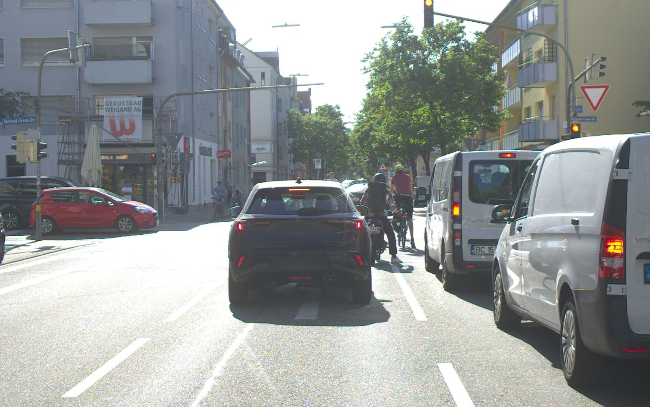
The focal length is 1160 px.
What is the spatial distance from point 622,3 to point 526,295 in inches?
1871

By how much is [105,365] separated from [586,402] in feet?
13.4

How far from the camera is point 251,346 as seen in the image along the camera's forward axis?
10715 mm

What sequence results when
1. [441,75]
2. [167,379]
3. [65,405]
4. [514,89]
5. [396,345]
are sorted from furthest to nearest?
1. [514,89]
2. [441,75]
3. [396,345]
4. [167,379]
5. [65,405]

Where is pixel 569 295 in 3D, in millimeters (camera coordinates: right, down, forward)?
(1873, 724, 8795)

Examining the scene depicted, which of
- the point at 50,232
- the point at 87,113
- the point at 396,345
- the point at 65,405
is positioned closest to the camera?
the point at 65,405

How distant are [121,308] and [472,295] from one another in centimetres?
464

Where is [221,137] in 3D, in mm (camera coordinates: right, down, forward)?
(-6027, -3636, 69102)

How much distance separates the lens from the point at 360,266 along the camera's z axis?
45.8 feet

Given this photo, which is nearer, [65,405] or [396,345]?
[65,405]

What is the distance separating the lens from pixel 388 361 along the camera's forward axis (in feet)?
32.4

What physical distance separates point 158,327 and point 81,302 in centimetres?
301

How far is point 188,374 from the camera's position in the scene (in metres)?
9.22

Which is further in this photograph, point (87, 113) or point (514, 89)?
point (514, 89)

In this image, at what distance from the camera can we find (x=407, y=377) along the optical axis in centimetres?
911

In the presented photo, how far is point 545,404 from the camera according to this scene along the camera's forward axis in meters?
8.06

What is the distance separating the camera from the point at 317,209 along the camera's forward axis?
1391 centimetres

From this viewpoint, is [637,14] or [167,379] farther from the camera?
[637,14]

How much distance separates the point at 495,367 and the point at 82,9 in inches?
1965

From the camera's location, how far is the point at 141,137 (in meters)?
54.1

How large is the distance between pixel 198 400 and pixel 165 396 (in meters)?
0.29

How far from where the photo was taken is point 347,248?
13919 mm

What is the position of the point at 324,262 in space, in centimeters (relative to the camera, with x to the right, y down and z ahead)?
(2, 75, 1383)
